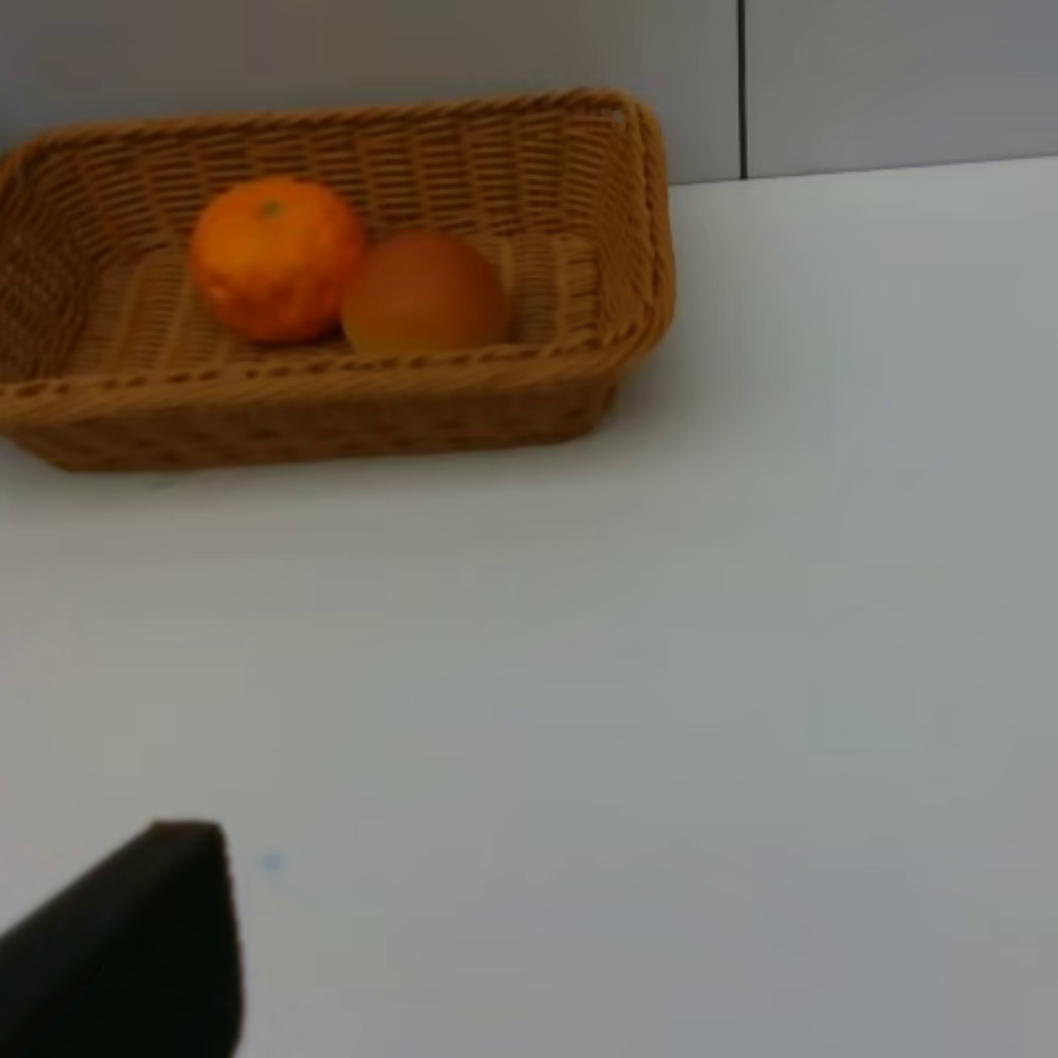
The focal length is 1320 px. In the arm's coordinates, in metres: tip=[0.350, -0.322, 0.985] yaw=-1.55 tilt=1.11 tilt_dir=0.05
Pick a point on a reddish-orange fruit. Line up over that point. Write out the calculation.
Reddish-orange fruit: pixel (428, 294)
Where the gripper would land: below the picture
Gap right in the picture ≈ -0.111 m
Gap up in the picture ≈ 0.365 m
Picture right, in the arm's axes = (cos(yaw), sin(yaw)) = (cos(-1.55), sin(-1.55)) = (0.021, -1.000)
Picture up, in the arm's axes = (-sin(yaw), cos(yaw)) = (1.000, 0.021)
Move = gap right × picture right + gap up × picture up = -0.111 × (0.021, -1.000) + 0.365 × (1.000, 0.021) = (0.363, 0.119) m
Target = tip + move = (0.350, -0.322) + (0.363, 0.119) = (0.713, -0.203) m
Distance to move = √(0.363² + 0.119²) = 0.382 m
Lined up before the move (within 0.02 m)? 0.382 ≥ 0.02, so no
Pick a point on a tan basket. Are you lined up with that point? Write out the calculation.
Tan basket: pixel (296, 406)
Where the gripper would land: below the picture
Gap right in the picture ≈ -0.158 m
Gap up in the picture ≈ 0.314 m
Picture right, in the arm's axes = (cos(yaw), sin(yaw)) = (cos(-1.55), sin(-1.55)) = (0.021, -1.000)
Picture up, in the arm's axes = (-sin(yaw), cos(yaw)) = (1.000, 0.021)
Move = gap right × picture right + gap up × picture up = -0.158 × (0.021, -1.000) + 0.314 × (1.000, 0.021) = (0.311, 0.165) m
Target = tip + move = (0.350, -0.322) + (0.311, 0.165) = (0.661, -0.157) m
Distance to move = √(0.311² + 0.165²) = 0.352 m
Lined up (within 0.02 m)? 0.352 ≥ 0.02, so no
